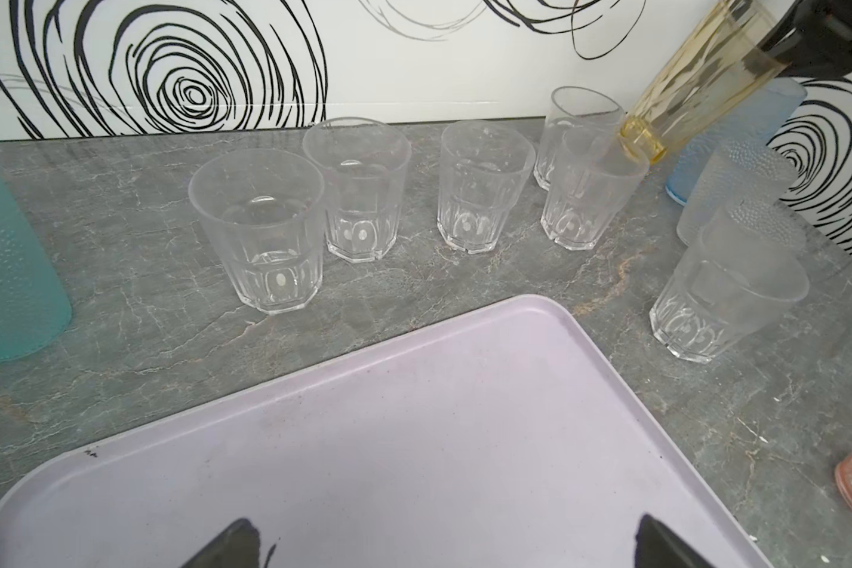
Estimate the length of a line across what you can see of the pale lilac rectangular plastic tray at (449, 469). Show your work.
Physical size ≈ 40.4 cm
Edges: (24, 478), (700, 478)
Size in pixels = 700 − 24 = 676 px
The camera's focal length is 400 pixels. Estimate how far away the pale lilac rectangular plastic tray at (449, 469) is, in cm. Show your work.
Distance = focal length × physical size ÷ size in pixels = 400 × 40.4 ÷ 676 = 23.9 cm
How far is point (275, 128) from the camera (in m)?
0.499
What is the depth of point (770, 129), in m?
0.429
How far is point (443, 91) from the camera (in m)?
0.567
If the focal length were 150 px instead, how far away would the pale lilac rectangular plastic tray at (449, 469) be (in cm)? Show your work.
Distance = focal length × physical size ÷ size in pixels = 150 × 40.4 ÷ 676 = 9.0 cm
